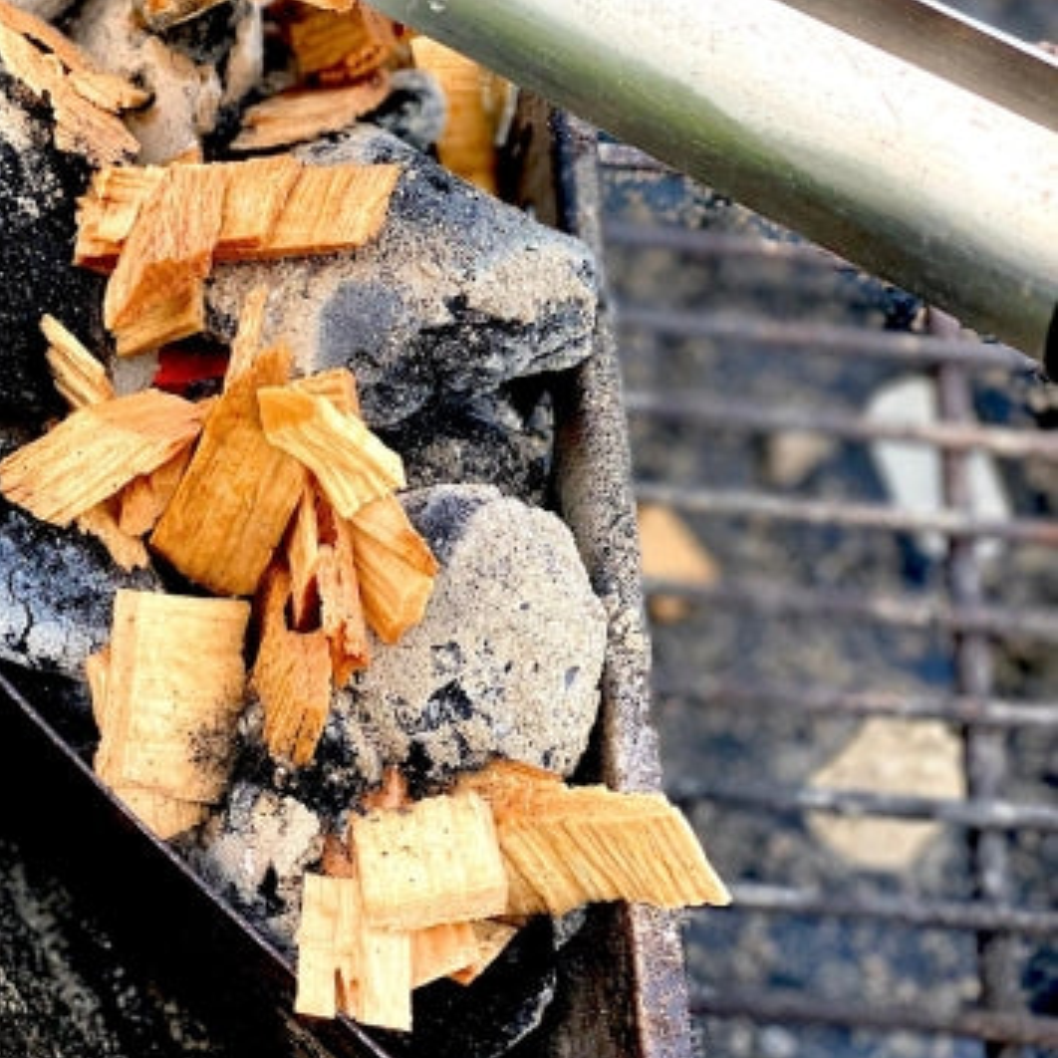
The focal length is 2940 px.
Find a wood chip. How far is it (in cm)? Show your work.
Position in the image: (593, 847)
Edges: (461, 784), (727, 892)
Apparent size = √((727 - 461)² + (892 - 784)²) = 287 px
Physical size ≈ 4.6 cm
Depth = focal length · physical size / apparent size = 2940 · 4.6 / 287 = 47.1 cm
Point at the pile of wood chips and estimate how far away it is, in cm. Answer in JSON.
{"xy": [282, 431], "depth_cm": 48.4}
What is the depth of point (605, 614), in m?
0.500
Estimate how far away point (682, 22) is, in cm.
47.0
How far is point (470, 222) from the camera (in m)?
0.511
